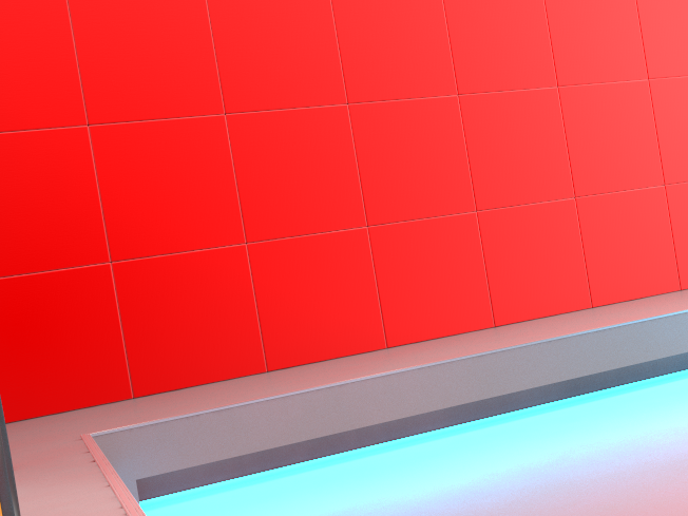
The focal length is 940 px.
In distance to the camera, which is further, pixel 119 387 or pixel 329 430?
pixel 119 387

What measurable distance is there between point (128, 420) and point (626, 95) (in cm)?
270

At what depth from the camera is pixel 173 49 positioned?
3.59 meters

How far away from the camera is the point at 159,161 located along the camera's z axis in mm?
3541

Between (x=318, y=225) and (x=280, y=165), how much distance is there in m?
0.28

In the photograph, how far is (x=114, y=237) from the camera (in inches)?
137

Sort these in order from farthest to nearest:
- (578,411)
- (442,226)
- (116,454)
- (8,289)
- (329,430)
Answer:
(442,226) → (8,289) → (578,411) → (329,430) → (116,454)

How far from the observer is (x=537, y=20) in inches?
162

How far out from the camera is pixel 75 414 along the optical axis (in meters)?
3.25

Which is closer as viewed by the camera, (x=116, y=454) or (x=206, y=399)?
(x=116, y=454)

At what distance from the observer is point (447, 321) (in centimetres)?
387

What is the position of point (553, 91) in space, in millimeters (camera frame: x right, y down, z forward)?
(930, -741, 4113)

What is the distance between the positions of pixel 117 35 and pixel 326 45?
0.80 m

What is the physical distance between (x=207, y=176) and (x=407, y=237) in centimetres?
84

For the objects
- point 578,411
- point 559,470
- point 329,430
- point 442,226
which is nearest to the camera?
point 559,470

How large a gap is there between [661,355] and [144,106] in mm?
2091

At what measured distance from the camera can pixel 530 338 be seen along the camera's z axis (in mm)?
3247

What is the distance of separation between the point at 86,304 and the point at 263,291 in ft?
2.11

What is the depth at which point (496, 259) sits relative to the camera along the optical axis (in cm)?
397

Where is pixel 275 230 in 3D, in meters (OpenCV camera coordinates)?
(-0.26, -0.11, 3.67)

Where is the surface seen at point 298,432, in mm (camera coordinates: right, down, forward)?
(-136, 523, 2816)

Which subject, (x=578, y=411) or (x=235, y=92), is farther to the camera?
(x=235, y=92)

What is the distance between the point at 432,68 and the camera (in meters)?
3.93
